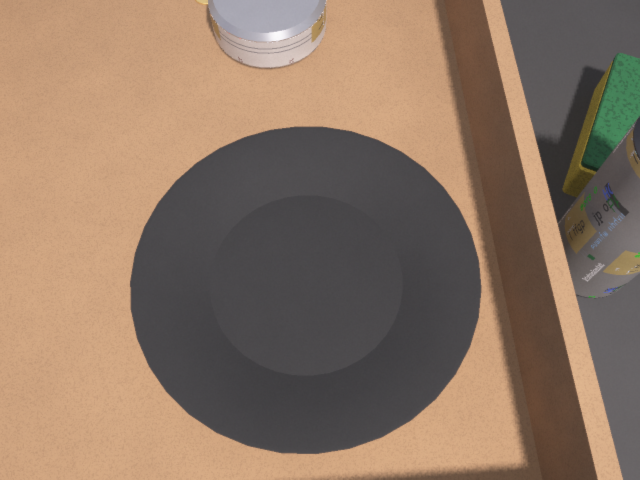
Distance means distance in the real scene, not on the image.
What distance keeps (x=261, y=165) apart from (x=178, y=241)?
7.3 centimetres

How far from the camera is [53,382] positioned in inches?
14.15

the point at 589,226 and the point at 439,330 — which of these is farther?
the point at 439,330

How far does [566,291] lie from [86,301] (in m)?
0.275

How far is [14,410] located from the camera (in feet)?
1.158

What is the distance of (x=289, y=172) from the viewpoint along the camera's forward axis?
1.336 feet

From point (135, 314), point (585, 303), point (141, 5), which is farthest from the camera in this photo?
point (141, 5)

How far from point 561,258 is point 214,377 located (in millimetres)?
196

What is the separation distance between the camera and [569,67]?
45.9 cm

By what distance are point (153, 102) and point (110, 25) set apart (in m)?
0.083

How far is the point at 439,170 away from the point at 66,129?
0.260 meters

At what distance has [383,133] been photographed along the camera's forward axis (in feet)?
1.415

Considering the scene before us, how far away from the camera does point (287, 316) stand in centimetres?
37.1

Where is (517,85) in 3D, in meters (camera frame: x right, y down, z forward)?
(0.114, -0.089, 0.359)

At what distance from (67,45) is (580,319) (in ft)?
1.318

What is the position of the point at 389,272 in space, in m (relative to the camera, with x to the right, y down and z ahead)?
(0.043, 0.020, 0.383)

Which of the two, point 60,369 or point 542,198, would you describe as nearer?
point 542,198

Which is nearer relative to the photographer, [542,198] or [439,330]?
[542,198]

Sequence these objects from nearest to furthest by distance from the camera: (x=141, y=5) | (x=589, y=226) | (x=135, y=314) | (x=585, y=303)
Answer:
1. (x=589, y=226)
2. (x=135, y=314)
3. (x=585, y=303)
4. (x=141, y=5)

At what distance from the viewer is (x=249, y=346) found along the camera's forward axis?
36.4cm

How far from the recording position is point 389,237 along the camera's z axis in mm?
393

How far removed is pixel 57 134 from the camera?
1.419 ft

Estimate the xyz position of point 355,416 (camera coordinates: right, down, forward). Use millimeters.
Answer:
(19, 96, 336)
